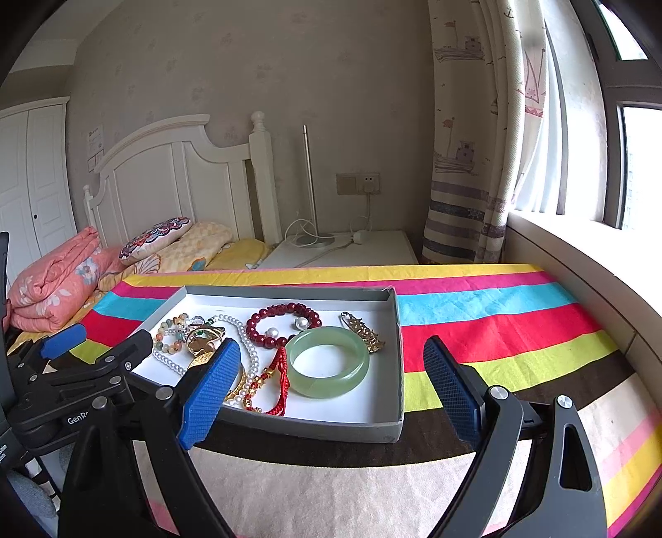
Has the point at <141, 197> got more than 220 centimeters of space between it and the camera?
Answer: no
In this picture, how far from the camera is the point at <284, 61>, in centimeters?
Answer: I'd say 78.4 centimeters.
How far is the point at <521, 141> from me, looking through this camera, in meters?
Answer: Maybe 0.338 meters.
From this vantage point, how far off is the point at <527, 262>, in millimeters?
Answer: I'd estimate 409 millimeters.
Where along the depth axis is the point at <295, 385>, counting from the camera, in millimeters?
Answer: I'd estimate 189 millimeters.
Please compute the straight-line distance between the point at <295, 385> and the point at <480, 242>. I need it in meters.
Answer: 0.522 meters or so.
